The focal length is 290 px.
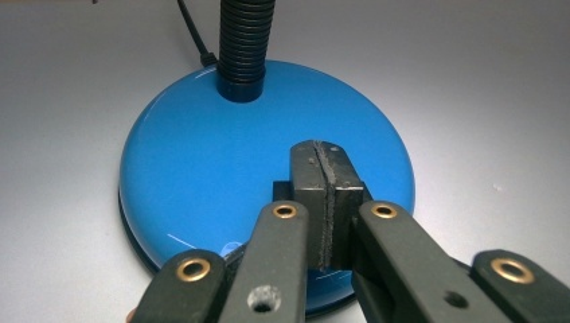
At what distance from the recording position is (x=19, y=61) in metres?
0.18

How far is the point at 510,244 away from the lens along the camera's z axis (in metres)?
0.15

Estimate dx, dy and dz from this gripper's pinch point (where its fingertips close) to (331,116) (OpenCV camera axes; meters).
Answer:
(0.014, -0.025, 0.037)

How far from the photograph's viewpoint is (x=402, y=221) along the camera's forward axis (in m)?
0.07

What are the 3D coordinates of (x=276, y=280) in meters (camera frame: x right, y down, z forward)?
(-0.002, 0.021, 0.052)

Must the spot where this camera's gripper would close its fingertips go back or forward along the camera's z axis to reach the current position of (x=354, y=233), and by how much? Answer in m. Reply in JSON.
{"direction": "back", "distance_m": 0.034}

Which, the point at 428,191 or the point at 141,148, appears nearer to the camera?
the point at 141,148

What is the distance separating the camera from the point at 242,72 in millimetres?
136

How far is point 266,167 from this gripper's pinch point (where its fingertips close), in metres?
0.02

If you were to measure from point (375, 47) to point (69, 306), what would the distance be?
257 mm

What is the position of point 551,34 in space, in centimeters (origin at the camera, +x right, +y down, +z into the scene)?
(28.5, -13.6, 31.1)

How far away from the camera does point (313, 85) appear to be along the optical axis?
16.2cm

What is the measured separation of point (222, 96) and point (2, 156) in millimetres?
109

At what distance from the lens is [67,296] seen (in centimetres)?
10.8

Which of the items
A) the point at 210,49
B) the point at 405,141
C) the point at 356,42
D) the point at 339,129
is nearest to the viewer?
the point at 339,129

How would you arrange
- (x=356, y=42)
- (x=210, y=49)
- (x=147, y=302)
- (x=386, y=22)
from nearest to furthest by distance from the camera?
(x=147, y=302), (x=210, y=49), (x=356, y=42), (x=386, y=22)

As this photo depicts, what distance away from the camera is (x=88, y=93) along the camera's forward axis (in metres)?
0.17

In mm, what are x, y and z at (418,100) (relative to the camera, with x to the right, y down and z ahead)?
(97, -45, 211)

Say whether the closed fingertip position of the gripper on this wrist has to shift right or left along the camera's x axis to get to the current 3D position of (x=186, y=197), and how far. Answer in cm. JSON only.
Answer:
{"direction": "left", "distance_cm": 4.8}

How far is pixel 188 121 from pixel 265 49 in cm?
4.9

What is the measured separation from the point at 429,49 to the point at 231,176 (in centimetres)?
22.9

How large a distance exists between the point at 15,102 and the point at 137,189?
111mm

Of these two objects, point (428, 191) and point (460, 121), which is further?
point (460, 121)

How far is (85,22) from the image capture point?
0.21 meters

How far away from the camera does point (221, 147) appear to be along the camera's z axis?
12.9 cm

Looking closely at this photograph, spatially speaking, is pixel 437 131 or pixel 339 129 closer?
pixel 339 129

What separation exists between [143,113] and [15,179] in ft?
0.21
